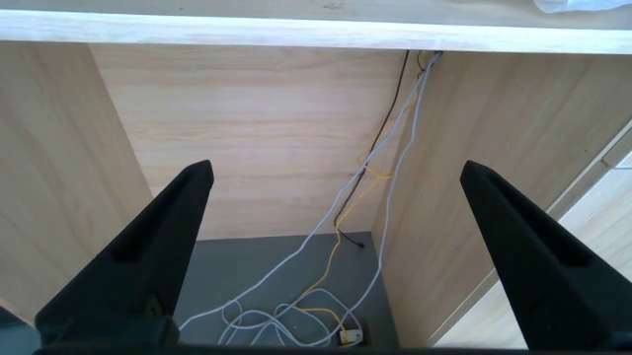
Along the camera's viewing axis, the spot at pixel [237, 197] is 100.6 centimetres out.
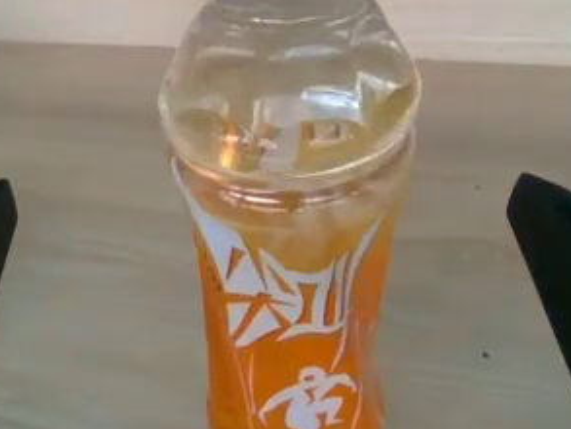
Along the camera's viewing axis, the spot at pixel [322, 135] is 15.2 centimetres out.
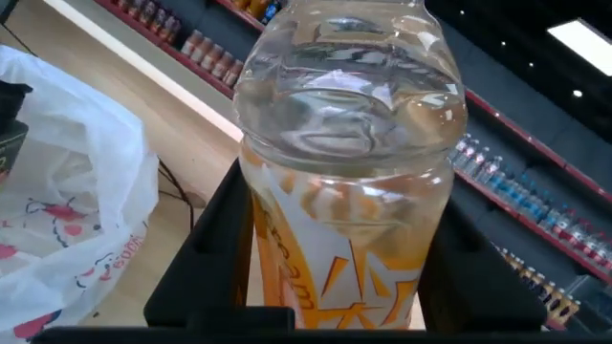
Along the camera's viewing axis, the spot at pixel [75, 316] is 25.7 centimetres out.
